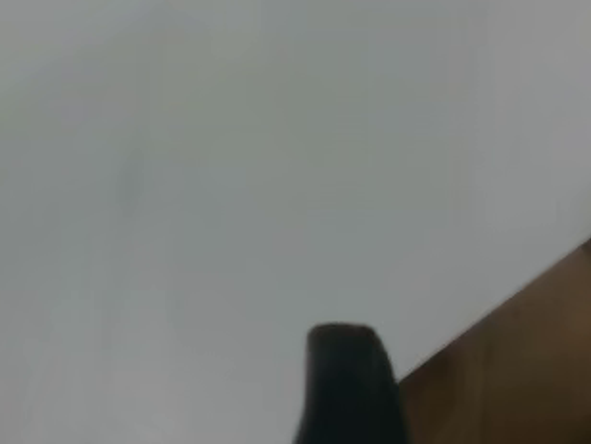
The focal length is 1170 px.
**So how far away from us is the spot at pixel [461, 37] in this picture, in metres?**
0.441 metres

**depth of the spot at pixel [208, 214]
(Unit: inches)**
16.2 inches

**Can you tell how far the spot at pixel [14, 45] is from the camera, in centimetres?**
41.5 centimetres

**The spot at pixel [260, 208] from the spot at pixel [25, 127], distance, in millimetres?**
88 millimetres

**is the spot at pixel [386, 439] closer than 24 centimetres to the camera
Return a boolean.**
True

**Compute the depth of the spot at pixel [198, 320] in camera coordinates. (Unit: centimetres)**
40.3 centimetres

